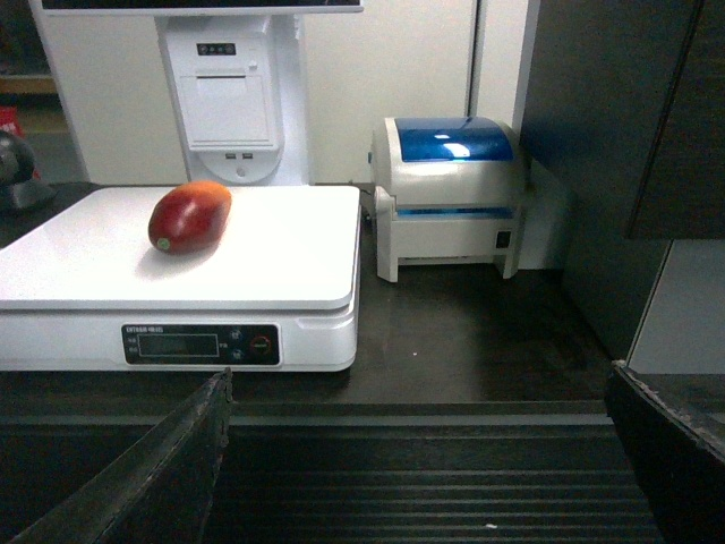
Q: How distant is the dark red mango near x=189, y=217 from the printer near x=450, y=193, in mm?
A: 271 millimetres
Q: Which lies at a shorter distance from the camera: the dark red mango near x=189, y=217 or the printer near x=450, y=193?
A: the dark red mango
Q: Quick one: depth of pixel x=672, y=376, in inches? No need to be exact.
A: 16 inches
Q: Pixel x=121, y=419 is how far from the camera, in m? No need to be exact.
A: 0.39 metres
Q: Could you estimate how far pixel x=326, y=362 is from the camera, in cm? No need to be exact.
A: 39 centimetres
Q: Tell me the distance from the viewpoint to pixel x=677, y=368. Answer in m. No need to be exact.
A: 0.41 metres
